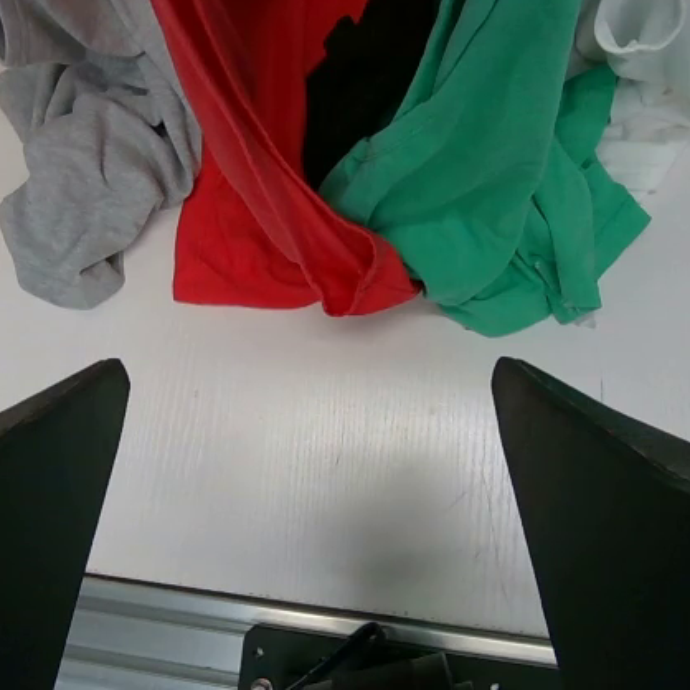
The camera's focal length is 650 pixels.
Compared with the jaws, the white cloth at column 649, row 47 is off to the right.
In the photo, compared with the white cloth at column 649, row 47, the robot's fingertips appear lower.
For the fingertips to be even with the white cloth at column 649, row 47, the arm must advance 22 cm.
